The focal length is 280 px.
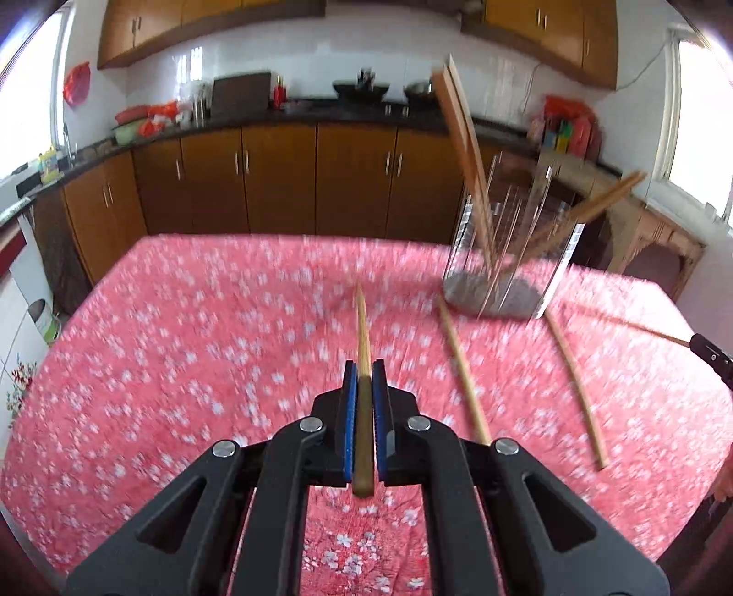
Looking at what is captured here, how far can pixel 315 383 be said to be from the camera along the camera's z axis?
0.223 m

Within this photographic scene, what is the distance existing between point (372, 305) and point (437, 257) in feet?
0.486

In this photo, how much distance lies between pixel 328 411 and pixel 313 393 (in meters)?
0.140

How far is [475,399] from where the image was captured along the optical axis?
215mm

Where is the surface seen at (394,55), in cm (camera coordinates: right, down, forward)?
(17.8, -150.7, 127.2)

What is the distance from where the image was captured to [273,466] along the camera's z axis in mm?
56

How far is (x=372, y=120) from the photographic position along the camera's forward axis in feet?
3.652

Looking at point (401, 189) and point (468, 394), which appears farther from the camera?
point (401, 189)

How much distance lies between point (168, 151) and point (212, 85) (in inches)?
26.15

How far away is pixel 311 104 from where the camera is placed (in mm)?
1430

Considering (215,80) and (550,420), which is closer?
(550,420)

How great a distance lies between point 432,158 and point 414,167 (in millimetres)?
97

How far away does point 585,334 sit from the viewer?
293 millimetres

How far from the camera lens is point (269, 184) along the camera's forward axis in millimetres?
1288

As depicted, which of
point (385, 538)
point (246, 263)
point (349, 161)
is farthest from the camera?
point (349, 161)

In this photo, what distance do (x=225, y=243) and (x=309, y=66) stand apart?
1661 mm

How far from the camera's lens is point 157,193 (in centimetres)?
123.9

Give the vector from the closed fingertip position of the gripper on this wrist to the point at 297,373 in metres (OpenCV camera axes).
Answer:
(-0.057, 0.029, 0.097)

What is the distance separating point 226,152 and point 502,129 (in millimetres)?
1765

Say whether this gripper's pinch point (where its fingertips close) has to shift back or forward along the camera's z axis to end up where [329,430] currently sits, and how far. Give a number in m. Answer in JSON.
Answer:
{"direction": "back", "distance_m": 0.056}

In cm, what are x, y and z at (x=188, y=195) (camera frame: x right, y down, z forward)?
(-98.9, -57.3, 127.4)

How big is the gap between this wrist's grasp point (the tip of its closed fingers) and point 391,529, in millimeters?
114

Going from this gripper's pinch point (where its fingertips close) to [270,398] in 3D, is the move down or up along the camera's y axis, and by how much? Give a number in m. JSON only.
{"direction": "down", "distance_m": 0.045}

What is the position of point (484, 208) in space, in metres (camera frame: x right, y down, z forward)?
(0.113, -0.085, 0.243)

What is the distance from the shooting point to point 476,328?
0.289m

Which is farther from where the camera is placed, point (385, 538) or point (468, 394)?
point (468, 394)

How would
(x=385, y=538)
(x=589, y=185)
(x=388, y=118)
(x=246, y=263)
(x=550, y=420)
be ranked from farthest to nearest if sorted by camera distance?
(x=388, y=118) > (x=589, y=185) > (x=246, y=263) > (x=550, y=420) > (x=385, y=538)
